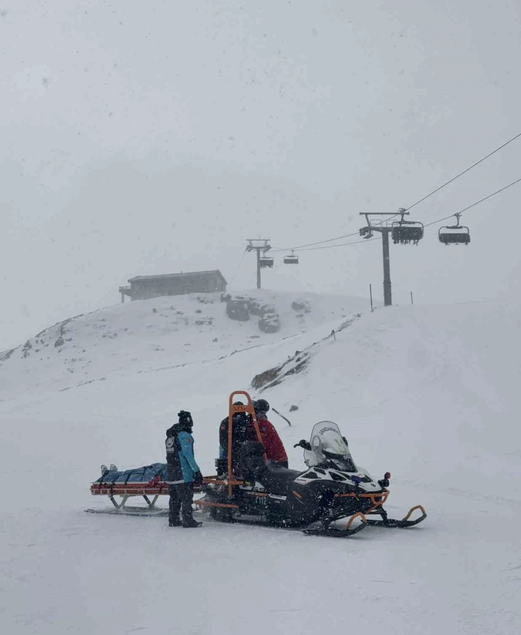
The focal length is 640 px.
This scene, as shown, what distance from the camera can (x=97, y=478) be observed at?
14.1 meters

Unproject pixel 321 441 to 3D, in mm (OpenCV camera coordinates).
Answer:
(815, 1659, 8543)

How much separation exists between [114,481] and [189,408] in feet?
46.2

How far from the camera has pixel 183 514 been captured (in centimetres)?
892

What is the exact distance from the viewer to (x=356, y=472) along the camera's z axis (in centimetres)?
832

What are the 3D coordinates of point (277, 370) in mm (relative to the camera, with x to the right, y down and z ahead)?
(693, 2129, 25618)

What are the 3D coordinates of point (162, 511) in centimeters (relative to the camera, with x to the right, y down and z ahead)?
(-151, 301, 991)

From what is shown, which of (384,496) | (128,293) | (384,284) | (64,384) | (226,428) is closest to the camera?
(384,496)

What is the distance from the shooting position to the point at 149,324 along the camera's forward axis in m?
58.7

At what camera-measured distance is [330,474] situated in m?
8.23

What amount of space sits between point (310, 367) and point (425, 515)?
15.0 meters

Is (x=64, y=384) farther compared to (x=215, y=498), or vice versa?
(x=64, y=384)

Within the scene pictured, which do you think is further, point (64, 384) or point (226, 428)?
point (64, 384)

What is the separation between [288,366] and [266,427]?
15.5 m

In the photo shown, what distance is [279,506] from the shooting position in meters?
8.65

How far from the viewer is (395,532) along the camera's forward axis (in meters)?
7.97

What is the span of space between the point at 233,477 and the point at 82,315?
190 feet

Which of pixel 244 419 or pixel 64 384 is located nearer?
pixel 244 419

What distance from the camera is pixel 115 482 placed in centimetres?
1005

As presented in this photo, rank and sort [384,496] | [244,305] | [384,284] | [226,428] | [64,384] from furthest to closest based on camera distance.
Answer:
1. [244,305]
2. [64,384]
3. [384,284]
4. [226,428]
5. [384,496]

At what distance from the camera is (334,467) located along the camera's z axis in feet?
27.2

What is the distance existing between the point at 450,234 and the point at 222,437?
21633mm

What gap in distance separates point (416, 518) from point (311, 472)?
1.94 metres
